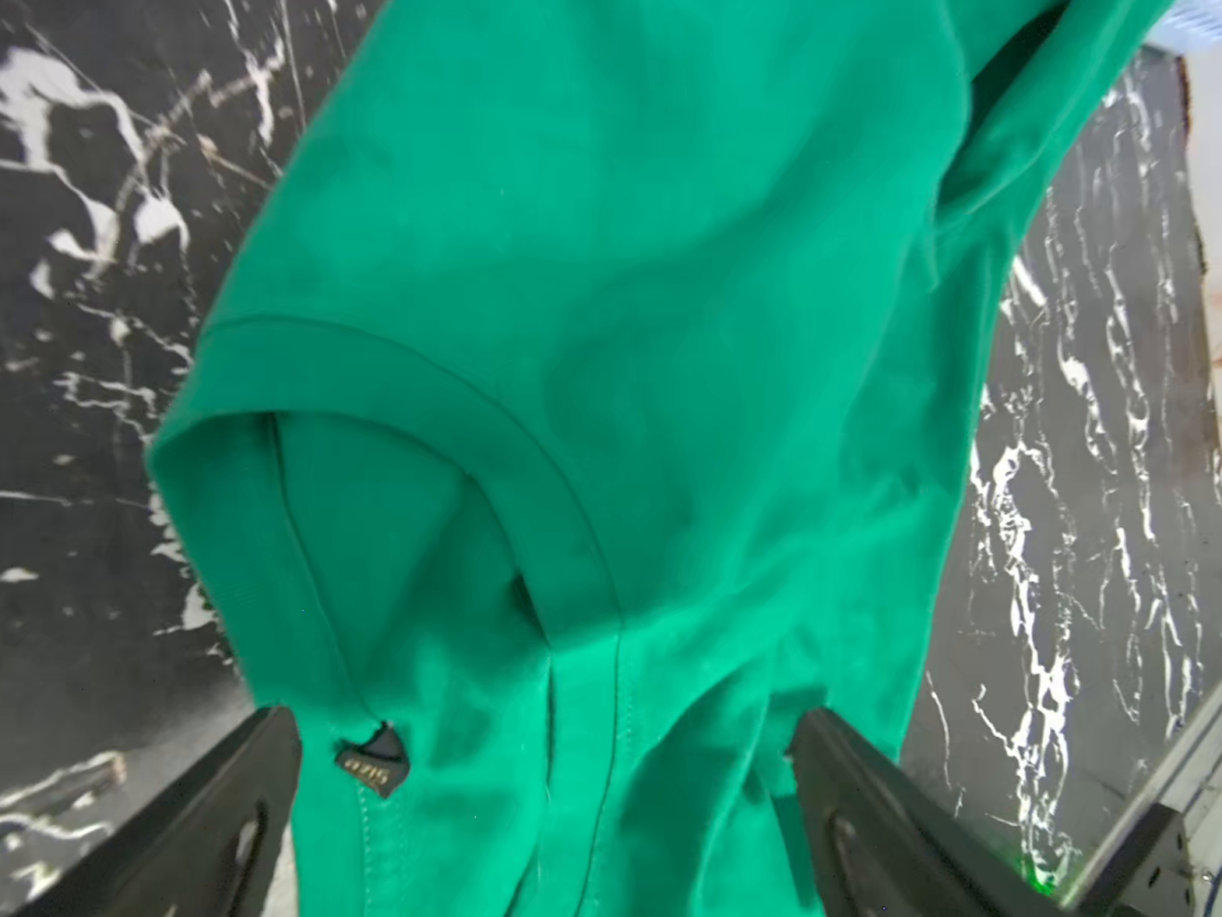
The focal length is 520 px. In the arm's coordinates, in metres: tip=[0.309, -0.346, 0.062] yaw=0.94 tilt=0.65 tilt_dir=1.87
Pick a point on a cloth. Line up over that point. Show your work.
Cloth: pixel (561, 453)
Spot straight below the gripper: (492, 670)
Error right in the image: about 0.015 m
Error up in the image: about 0.048 m
Image right, in the arm's axes = (cos(yaw), sin(yaw)) = (cos(0.94), sin(0.94)) = (0.590, 0.808)
Image up, in the arm's axes = (-sin(yaw), cos(yaw)) = (-0.808, 0.590)
Move = error right * image right + error up * image up = 0.015 * (0.590, 0.808) + 0.048 * (-0.808, 0.590) = (-0.030, 0.040) m
Goal = tip + move = (0.309, -0.346) + (-0.030, 0.040) = (0.279, -0.306) m
Length of the move = sqrt((-0.030)^2 + 0.040^2) = 0.050 m
Lined up to begin with (within 0.02 m)? 0.050 >= 0.02, so no
